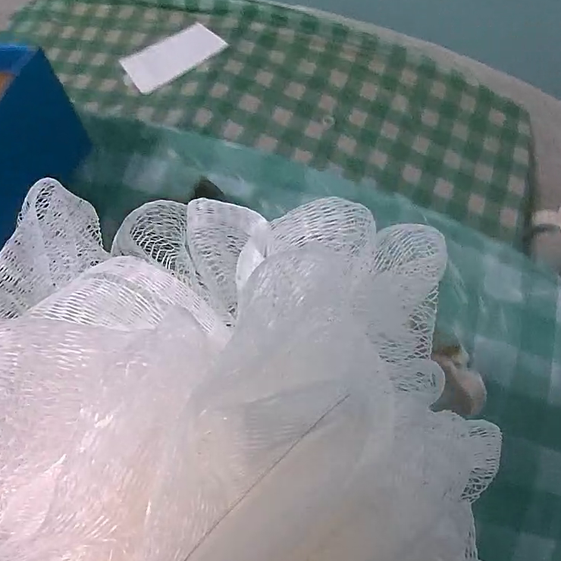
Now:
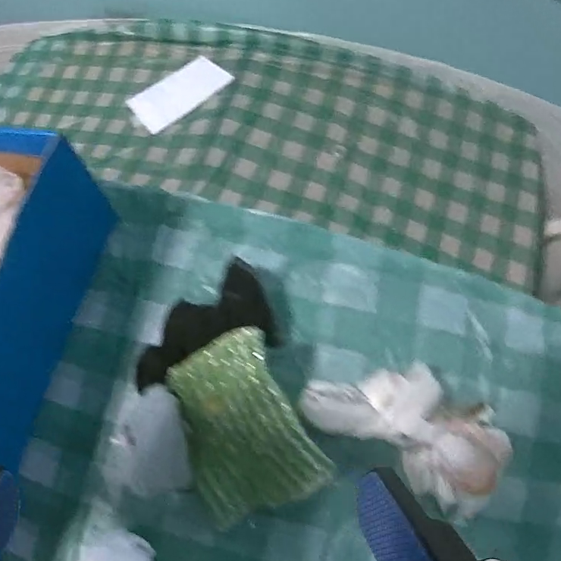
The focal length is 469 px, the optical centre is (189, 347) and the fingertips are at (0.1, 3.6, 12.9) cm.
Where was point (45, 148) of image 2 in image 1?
[19, 60]
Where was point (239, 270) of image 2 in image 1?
[207, 190]
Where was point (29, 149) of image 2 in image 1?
[3, 63]
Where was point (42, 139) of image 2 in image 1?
[18, 52]
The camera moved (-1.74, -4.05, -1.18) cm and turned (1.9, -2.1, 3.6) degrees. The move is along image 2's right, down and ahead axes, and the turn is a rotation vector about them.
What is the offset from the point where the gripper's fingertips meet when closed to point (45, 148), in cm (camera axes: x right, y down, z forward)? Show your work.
Same point in image 1: (19, 60)
Lens distortion: too large to triangulate
Depth ~ 27.0 cm
Right of the camera ~ -9.2 cm
Down from the camera ~ -12.7 cm
From the fingertips = (right, down, depth) - fingertips = (-9.2, -12.7, 27.0) - (0.1, 3.6, 12.9) = (-9.3, -16.3, 14.1) cm
Between the fingers? no
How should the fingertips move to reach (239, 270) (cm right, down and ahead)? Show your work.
Same point in image 1: (207, 190)
Lens distortion: too large to triangulate
Depth ~ 29.8 cm
Right of the camera ~ 3.3 cm
Down from the camera ~ -5.0 cm
From the fingertips = (right, down, depth) - fingertips = (3.3, -5.0, 29.8) - (0.1, 3.6, 12.9) = (3.2, -8.6, 16.9) cm
Between the fingers? no
